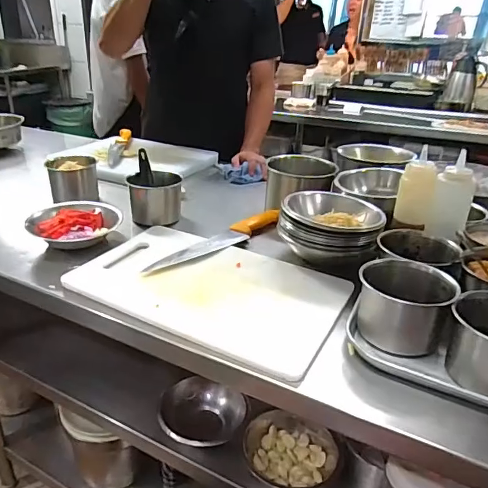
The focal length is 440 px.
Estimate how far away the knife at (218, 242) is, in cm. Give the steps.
Edge pixels: (144, 274), (278, 210)
Actual size parallel to the image plane ≈ 27.5 cm
Apparent size = √((278 - 144)² + (274 - 210)²) = 148 px
Distance = focal length × actual size / apparent size = 440 × 27.5 / 148 = 81.8 cm
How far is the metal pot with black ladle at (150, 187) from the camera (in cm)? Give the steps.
Edge pixels: (145, 149), (145, 227)
Actual size parallel to the image plane ≈ 16.7 cm
Apparent size = 227 - 149 = 78 px
Distance = focal length × actual size / apparent size = 440 × 16.7 / 78 = 94.2 cm
